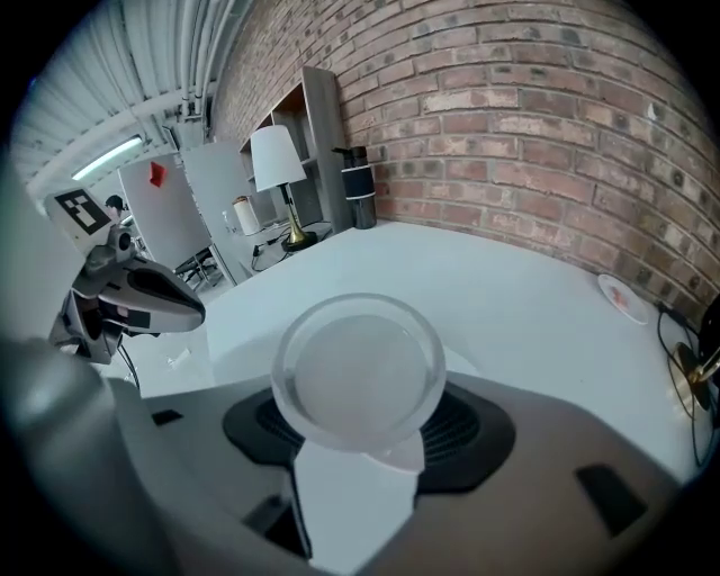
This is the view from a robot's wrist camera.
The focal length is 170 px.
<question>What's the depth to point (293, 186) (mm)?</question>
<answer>657 millimeters.</answer>
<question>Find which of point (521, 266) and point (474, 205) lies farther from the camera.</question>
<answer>Point (474, 205).</answer>
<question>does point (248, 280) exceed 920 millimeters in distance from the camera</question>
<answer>No.</answer>
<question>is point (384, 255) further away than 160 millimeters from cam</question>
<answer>Yes.</answer>
